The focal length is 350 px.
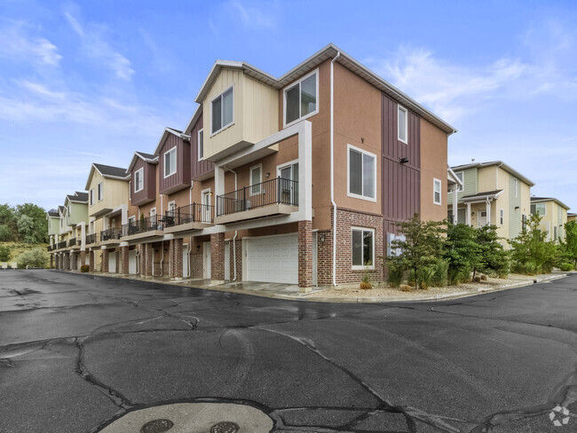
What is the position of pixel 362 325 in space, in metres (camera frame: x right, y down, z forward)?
(1.57, 2.30, 7.36)

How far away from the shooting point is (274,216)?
583 inches

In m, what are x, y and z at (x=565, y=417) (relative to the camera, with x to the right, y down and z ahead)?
(2.67, 1.94, 3.35)

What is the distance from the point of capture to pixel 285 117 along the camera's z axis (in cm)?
1675

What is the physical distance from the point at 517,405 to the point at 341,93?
13414 millimetres

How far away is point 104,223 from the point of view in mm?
37031

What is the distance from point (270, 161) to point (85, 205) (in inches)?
1501

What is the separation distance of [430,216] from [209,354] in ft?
58.9

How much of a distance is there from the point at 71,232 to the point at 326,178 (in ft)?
154

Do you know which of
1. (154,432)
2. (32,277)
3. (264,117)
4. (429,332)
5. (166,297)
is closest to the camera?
(154,432)

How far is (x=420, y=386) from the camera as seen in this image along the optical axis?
4078mm

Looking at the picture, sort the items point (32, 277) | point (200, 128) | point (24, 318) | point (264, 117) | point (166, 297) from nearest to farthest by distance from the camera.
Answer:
point (24, 318)
point (166, 297)
point (264, 117)
point (200, 128)
point (32, 277)

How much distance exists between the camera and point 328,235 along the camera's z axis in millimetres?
14148

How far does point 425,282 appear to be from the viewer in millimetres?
13469

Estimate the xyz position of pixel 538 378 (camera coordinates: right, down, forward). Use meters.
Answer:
(3.12, 2.02, 4.34)

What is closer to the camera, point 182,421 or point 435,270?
point 182,421

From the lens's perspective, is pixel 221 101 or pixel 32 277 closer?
pixel 221 101

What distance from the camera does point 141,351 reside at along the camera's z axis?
550 centimetres

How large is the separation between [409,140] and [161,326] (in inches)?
642

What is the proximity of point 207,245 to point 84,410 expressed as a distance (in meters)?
19.8

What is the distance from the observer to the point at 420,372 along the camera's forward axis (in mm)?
4539

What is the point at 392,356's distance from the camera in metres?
5.20

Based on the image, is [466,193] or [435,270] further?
[466,193]
